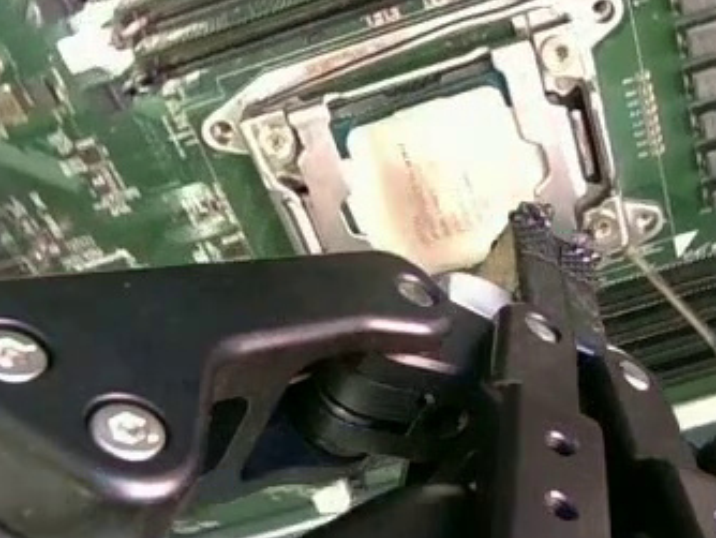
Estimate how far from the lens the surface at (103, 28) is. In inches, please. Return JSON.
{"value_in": 7.4}
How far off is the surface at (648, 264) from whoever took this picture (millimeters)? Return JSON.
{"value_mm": 223}
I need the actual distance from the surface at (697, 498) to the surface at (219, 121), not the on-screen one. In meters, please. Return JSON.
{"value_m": 0.153}
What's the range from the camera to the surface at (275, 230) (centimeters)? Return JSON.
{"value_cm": 22.4}
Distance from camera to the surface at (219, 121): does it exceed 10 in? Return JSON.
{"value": false}
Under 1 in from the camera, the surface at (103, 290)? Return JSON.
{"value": false}
